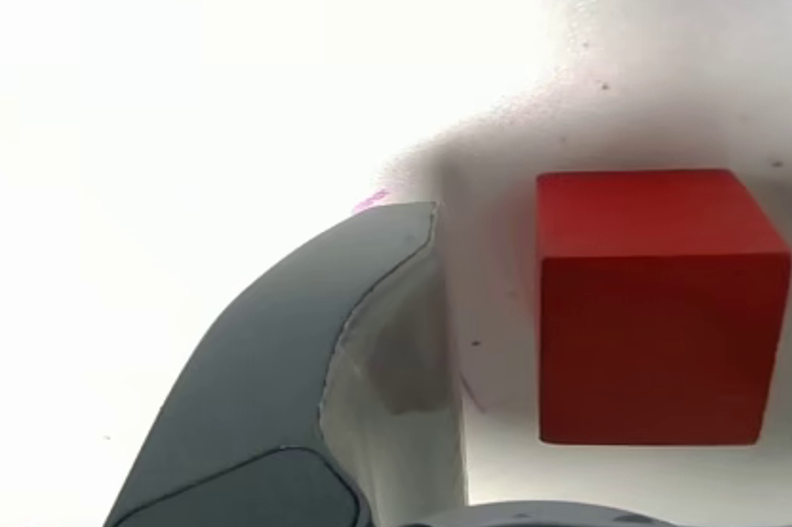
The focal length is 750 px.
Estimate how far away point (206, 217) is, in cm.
16.7
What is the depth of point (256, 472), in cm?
7.3
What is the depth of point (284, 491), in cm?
7.1
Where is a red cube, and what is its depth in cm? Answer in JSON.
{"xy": [659, 307], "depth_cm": 12.3}
